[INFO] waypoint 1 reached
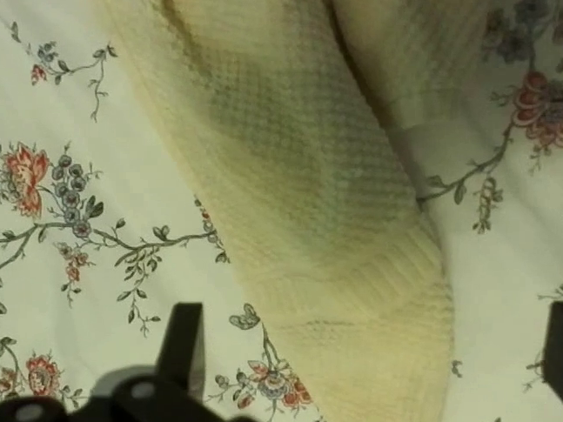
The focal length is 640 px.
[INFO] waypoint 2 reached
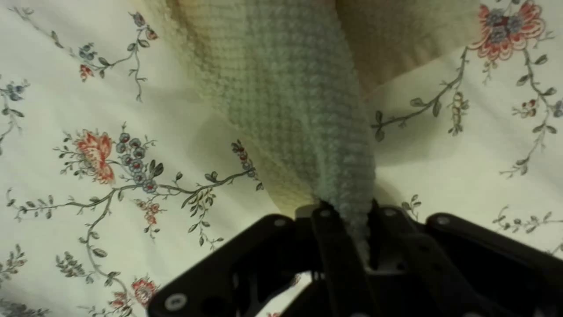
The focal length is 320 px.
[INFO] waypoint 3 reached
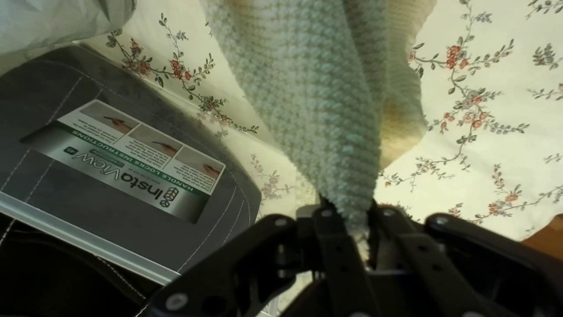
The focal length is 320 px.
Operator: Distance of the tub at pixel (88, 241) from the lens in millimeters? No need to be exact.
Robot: 227
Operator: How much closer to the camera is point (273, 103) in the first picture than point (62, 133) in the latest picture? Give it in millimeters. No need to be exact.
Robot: 48
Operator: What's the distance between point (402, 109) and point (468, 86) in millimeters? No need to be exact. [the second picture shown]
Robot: 38
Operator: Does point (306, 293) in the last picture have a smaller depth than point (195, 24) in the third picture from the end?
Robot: yes
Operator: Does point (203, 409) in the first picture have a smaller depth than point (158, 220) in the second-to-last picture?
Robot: yes
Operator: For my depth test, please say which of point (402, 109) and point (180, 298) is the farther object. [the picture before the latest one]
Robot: point (402, 109)
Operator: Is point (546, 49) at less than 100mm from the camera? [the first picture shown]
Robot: no
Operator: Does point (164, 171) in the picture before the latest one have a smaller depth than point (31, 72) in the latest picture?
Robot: yes
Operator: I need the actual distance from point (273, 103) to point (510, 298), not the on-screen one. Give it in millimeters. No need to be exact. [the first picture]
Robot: 143
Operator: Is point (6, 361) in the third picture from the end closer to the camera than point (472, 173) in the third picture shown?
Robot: yes
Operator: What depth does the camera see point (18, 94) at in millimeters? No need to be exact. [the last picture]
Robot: 331
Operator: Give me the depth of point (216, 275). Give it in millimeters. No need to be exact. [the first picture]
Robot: 319
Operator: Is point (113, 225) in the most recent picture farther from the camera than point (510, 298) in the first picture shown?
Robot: no
